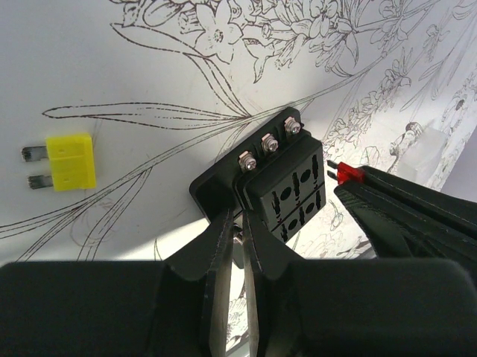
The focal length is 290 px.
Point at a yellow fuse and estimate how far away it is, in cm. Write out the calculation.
Pixel: (70, 152)
Edge pixels: (68, 136), (74, 189)
Apparent span = sqrt((74 - 68)^2 + (189 - 136)^2) = 53 px
True span ≈ 1.8 cm
Depth = focal length * true span / apparent span = 290 * 1.8 / 53 = 9.8 cm
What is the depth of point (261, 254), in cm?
8.6
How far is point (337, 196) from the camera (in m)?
0.144
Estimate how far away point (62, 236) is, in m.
0.106
